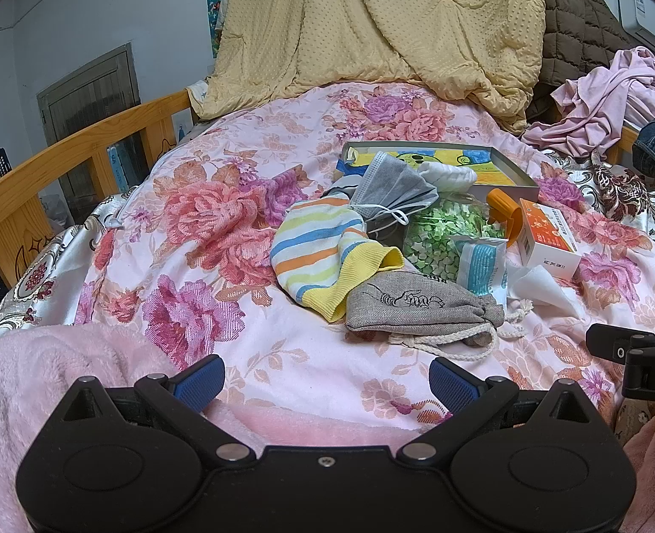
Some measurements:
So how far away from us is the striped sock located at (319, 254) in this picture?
326 millimeters

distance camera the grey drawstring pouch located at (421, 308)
245 millimeters

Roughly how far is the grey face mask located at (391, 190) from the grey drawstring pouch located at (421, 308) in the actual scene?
161 millimeters

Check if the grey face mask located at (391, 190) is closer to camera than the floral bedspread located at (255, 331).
no

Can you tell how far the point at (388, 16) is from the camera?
822 millimeters

